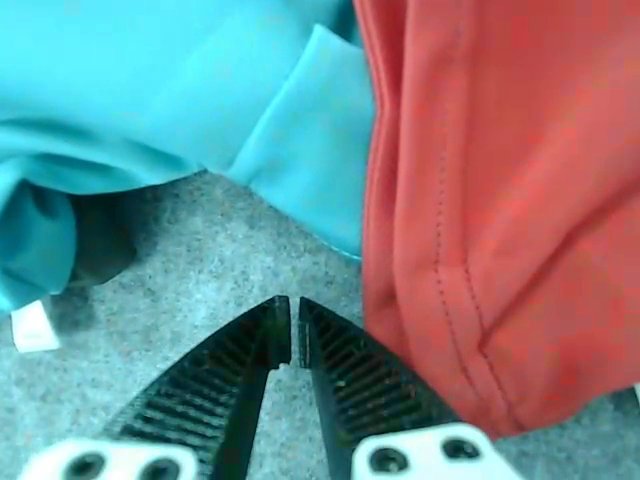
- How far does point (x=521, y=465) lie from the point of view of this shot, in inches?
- Approx. 4.9 inches
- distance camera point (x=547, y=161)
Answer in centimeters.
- Approx. 10.4 centimeters
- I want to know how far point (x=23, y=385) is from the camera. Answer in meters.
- Approx. 0.144 meters
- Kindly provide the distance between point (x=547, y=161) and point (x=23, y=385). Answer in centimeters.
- Approx. 16.3 centimeters
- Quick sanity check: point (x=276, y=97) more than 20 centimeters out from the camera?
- Nope
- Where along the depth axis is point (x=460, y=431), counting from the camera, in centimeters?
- Approx. 7.8 centimeters
